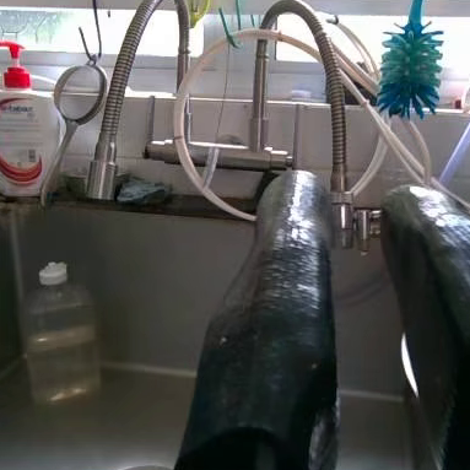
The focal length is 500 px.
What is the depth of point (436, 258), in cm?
7.1
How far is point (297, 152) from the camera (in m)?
0.599
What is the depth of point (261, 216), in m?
0.084
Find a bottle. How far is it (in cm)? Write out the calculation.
Pixel: (60, 328)
Endpoints: (54, 262), (65, 398)
Size in the image = √((65 - 54)² + (398 - 262)²) = 136 px
Actual size ≈ 16.8 cm
Distance = focal length × actual size / size in the image = 500 × 16.8 / 136 = 61.8 cm
